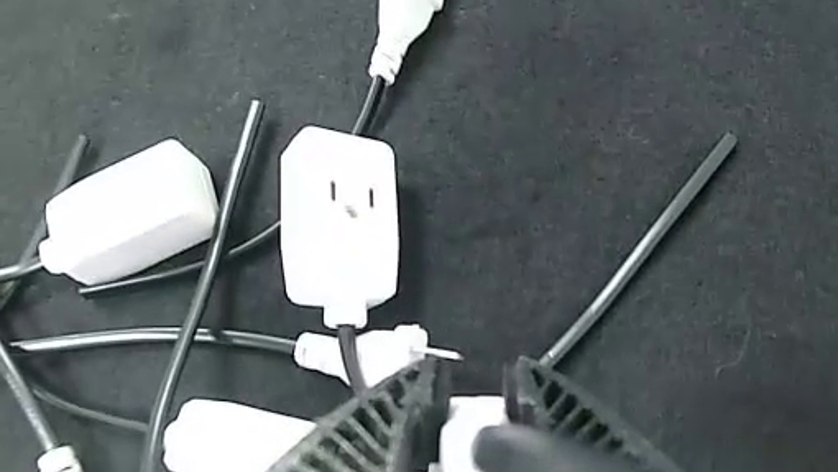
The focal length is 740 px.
When the white socket block at (143, 209) is dragged toward the photo's centre, which side of it trails, left or right?
=> Left
To crop away whatever lies beyond the white plug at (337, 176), on the side opposite the white socket block at (143, 209), which edge of the image would you trim, left or right?
=> Right
